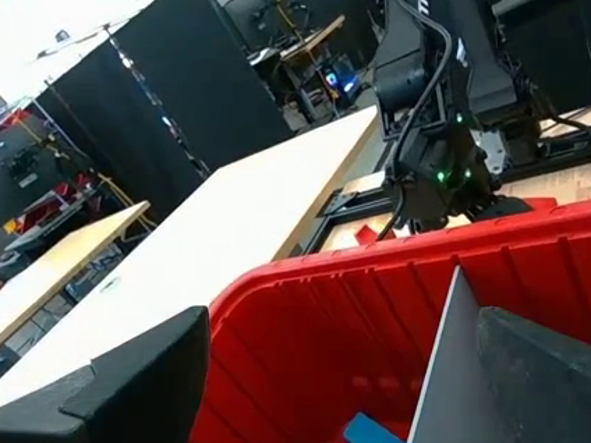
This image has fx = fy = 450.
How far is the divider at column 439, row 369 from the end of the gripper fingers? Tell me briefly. Looks like 161 mm.
